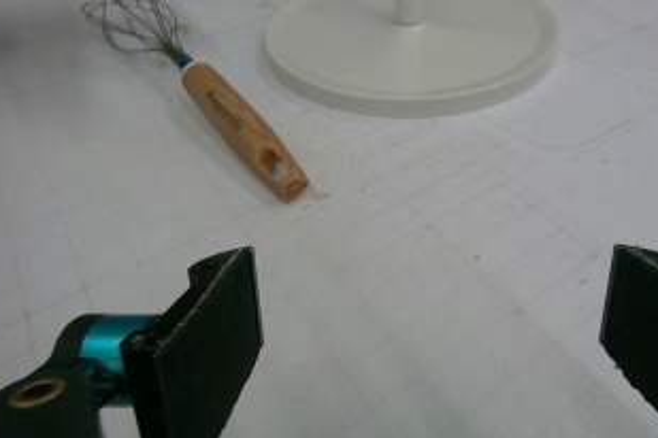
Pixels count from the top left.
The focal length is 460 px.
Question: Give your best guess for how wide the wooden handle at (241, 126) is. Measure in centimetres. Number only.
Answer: 2.1

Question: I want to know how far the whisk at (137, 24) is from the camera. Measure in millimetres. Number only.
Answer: 372

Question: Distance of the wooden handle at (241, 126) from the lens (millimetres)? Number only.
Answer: 240

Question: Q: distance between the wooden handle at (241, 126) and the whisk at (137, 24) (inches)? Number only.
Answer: 8.6

